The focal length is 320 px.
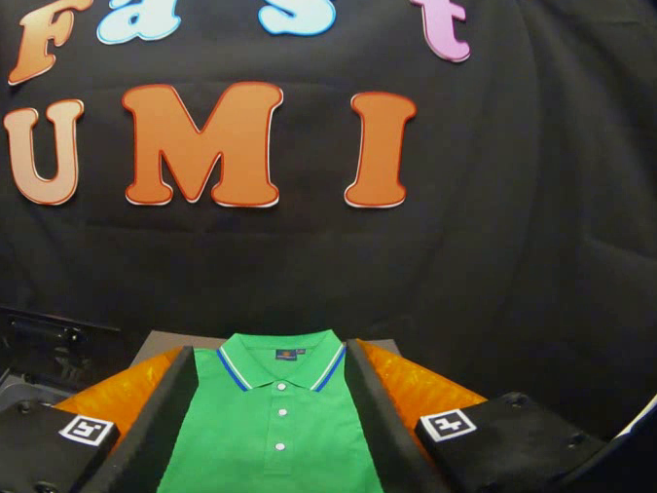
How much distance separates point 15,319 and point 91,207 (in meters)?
0.389

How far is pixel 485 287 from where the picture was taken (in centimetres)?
99.1

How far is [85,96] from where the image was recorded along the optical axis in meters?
0.522

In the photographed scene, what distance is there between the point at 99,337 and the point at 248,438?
352 mm

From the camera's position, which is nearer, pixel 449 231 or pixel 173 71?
pixel 173 71

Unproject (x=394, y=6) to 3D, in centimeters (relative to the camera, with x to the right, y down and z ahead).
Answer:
(21.5, -70.0, 59.1)

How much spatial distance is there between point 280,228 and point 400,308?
1.514 ft

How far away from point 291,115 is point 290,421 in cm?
65.9

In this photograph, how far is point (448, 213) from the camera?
0.845 meters

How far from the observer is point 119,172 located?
24.44 inches

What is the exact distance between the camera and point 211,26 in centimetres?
52.3

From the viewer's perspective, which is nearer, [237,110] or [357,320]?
[237,110]

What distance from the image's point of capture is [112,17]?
44.2 centimetres

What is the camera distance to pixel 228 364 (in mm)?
397

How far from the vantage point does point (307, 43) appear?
597 millimetres

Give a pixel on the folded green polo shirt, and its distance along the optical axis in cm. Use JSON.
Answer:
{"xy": [273, 443], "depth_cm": 28.7}

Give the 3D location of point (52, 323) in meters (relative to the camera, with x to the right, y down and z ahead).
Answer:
(-0.491, 0.181, 0.405)
